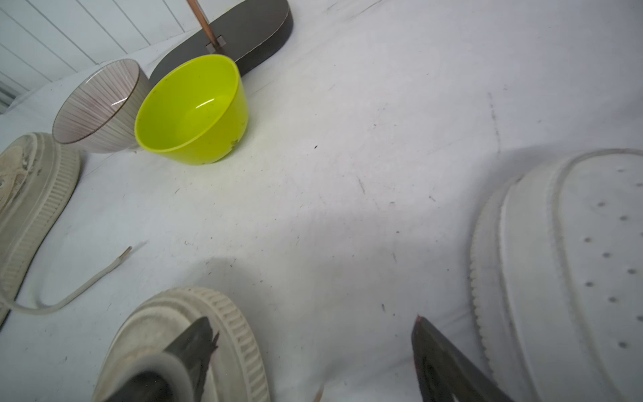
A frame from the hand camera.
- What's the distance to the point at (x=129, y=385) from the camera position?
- roughly 62 mm
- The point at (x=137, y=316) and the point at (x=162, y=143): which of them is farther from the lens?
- the point at (x=162, y=143)
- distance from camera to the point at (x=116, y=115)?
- roughly 230 mm
